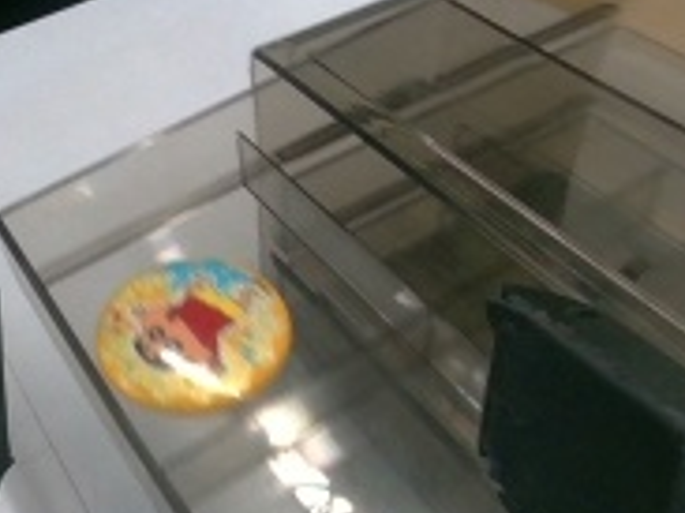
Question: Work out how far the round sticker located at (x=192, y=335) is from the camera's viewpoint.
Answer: It's 0.177 m away.

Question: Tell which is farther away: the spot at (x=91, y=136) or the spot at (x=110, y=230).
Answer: I'd go with the spot at (x=91, y=136).

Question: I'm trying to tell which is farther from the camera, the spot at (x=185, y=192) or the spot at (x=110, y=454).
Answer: The spot at (x=110, y=454) is deeper.

